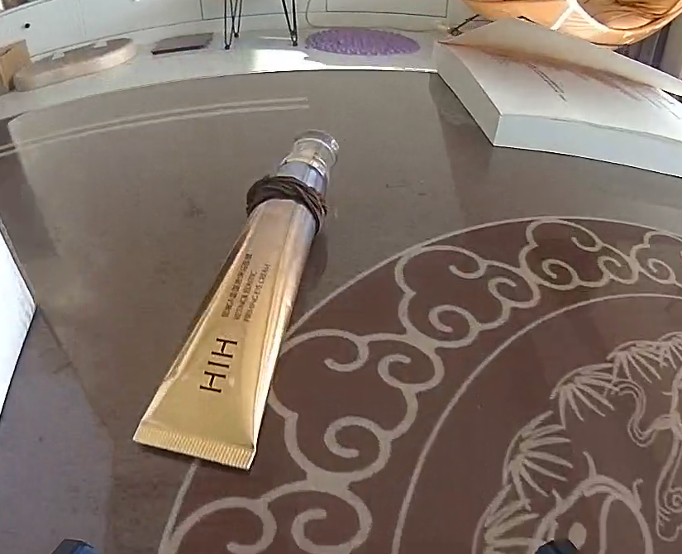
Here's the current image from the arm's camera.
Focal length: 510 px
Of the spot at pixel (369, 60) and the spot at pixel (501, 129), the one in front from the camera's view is the spot at pixel (501, 129).
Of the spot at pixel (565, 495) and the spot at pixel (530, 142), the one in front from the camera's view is the spot at pixel (565, 495).
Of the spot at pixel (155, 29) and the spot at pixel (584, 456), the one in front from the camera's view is the spot at pixel (584, 456).
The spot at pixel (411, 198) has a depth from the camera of 21.6 cm.
